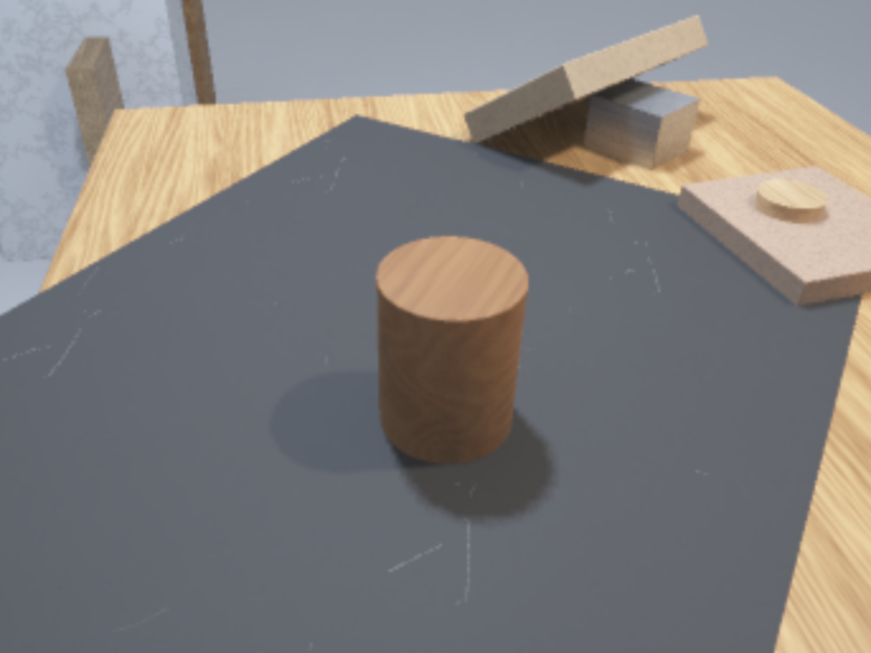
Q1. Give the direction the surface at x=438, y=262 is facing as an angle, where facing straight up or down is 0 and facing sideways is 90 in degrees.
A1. Approximately 0 deg.

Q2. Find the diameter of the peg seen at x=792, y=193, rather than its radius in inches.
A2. Approximately 1.3 in.

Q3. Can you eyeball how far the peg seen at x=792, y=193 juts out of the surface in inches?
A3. Approximately 0.3 in.

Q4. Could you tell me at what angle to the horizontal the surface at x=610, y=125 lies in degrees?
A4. Approximately 90 deg.

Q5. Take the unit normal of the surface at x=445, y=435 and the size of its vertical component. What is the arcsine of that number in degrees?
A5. Approximately 0 deg.

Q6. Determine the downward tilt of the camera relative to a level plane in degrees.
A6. Approximately 37 deg.

